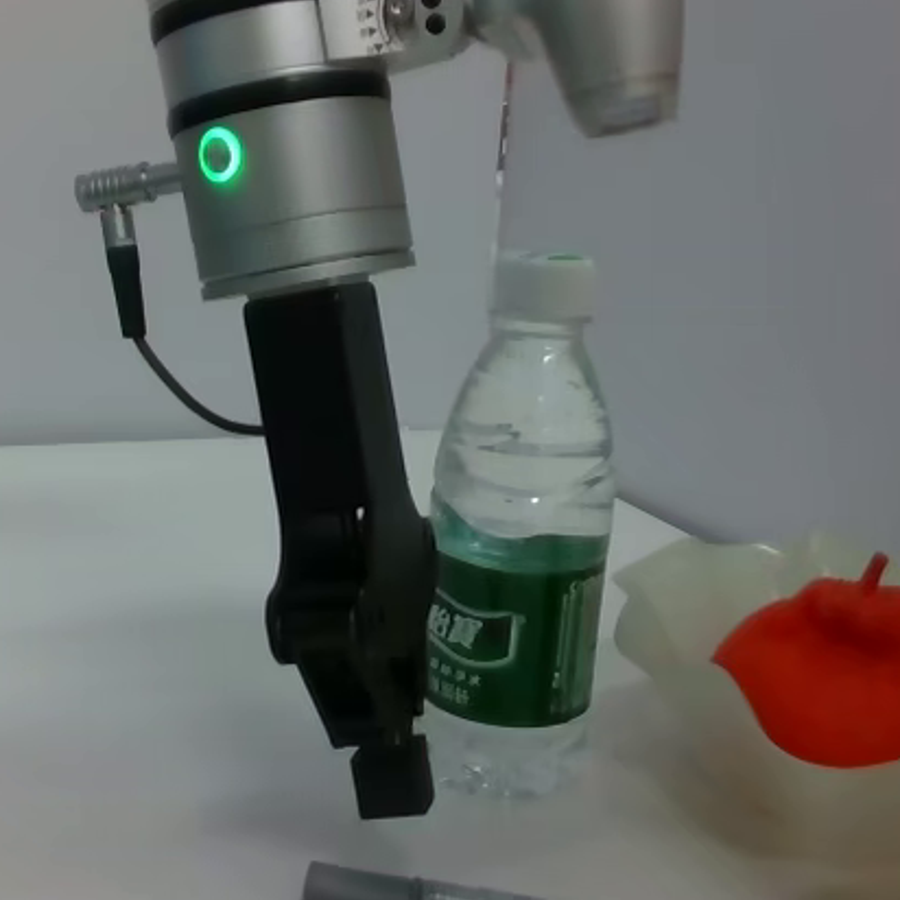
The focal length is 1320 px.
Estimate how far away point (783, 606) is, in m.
0.46
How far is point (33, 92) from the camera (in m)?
0.78
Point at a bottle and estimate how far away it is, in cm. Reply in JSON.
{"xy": [525, 483], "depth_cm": 40.9}
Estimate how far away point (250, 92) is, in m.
0.31
